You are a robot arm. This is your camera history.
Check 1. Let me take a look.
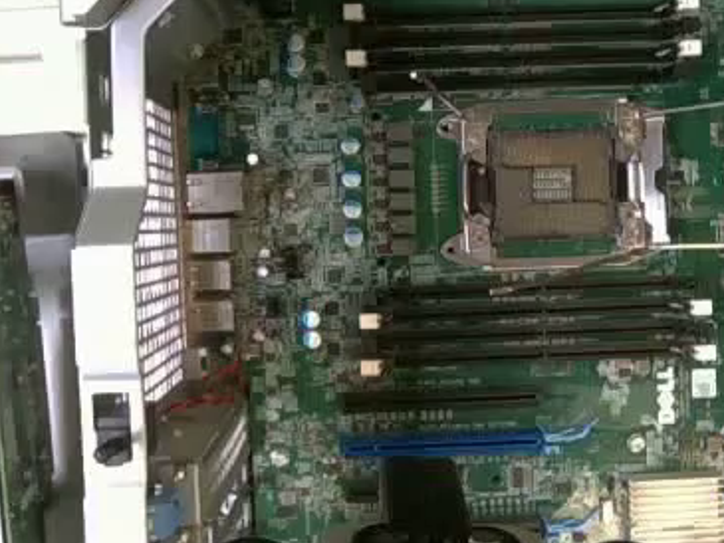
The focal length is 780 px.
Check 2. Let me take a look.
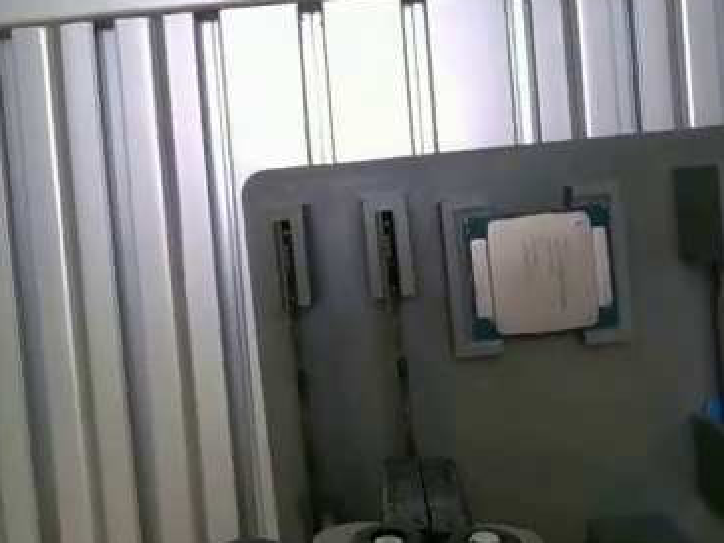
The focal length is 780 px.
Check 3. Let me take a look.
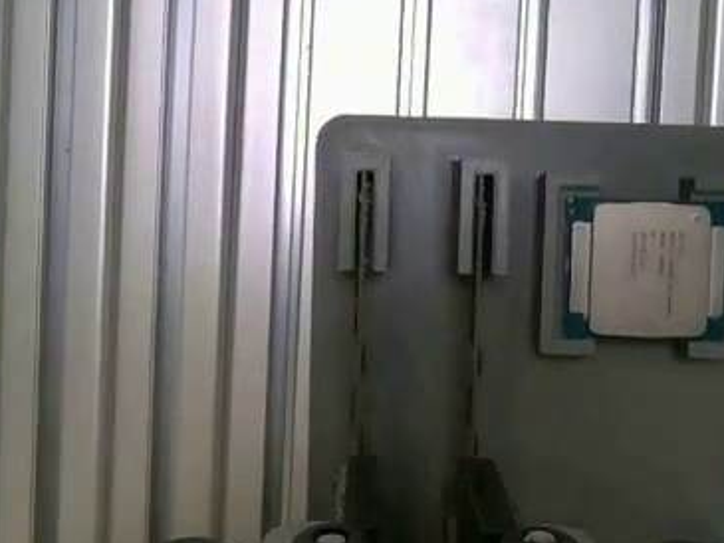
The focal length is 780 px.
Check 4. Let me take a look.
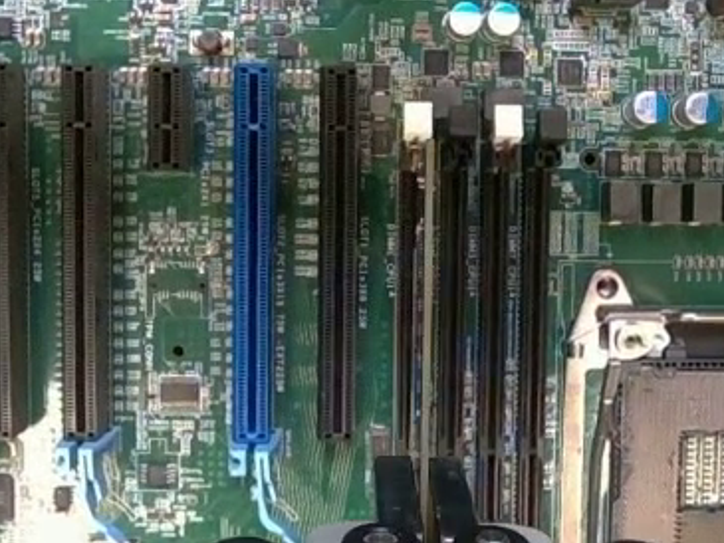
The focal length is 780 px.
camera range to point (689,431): 20cm
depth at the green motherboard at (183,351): 20cm
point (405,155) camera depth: 19cm
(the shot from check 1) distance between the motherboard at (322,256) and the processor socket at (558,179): 11cm
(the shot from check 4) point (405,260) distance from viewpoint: 19cm
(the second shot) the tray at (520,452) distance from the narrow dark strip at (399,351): 6cm
